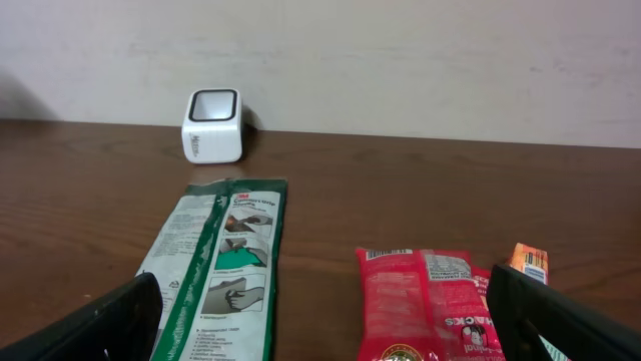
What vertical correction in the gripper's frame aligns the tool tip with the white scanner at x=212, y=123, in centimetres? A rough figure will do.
down 5 centimetres
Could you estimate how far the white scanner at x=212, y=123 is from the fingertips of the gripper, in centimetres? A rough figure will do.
43 centimetres
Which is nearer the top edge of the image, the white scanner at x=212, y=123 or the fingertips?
the white scanner at x=212, y=123
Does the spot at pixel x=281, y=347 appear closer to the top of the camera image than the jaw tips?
no
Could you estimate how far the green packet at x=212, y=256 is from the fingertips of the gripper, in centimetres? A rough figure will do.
25 centimetres
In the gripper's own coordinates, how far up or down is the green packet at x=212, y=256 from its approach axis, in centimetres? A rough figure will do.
down 13 centimetres
